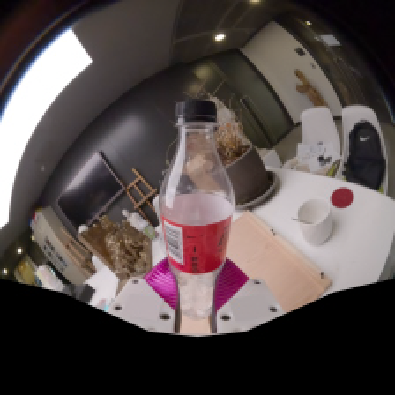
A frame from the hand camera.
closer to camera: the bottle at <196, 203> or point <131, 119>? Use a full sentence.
In the depth comparison of the bottle at <196, 203> and point <131, 119>, the closer one is the bottle at <196, 203>.
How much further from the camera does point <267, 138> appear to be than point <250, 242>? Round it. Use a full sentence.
Point <267, 138> sits deeper in the scene than point <250, 242>, by 263 cm.
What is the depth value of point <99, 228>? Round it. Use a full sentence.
Seen from the camera, point <99, 228> lies at a depth of 84 cm.
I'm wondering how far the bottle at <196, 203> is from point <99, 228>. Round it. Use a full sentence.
Between point <99, 228> and the bottle at <196, 203>, the distance is 102 cm.
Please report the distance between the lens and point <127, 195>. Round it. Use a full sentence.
Point <127, 195> appears at a camera distance of 253 cm.
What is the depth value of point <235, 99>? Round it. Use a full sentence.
In this image, the depth of point <235, 99> is roughly 273 cm.
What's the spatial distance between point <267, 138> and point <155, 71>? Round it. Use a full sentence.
The straight-line distance between point <267, 138> and point <155, 71> is 277 cm.
